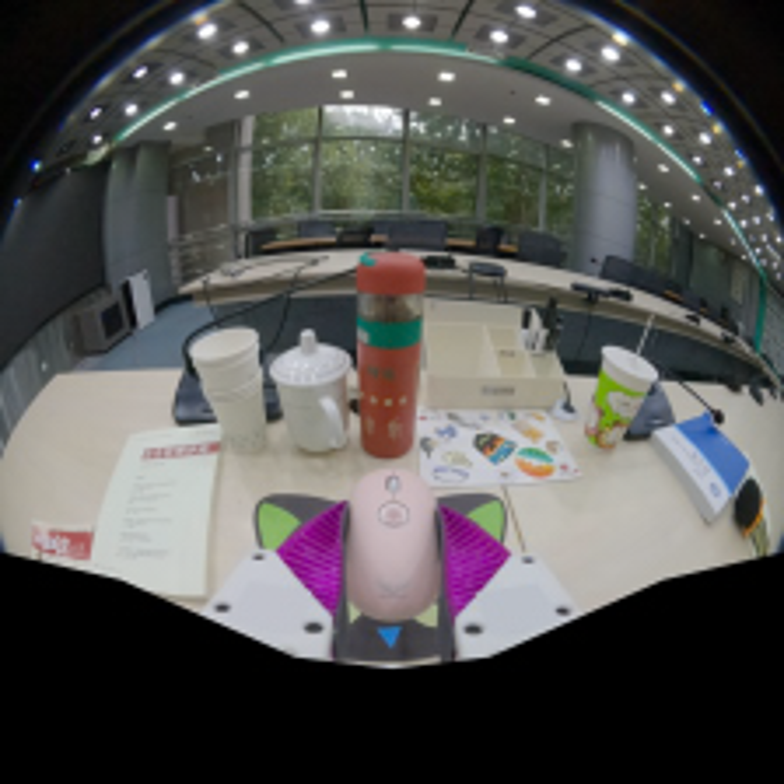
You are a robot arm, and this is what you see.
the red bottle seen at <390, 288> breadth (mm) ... 57
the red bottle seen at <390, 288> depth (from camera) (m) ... 0.26
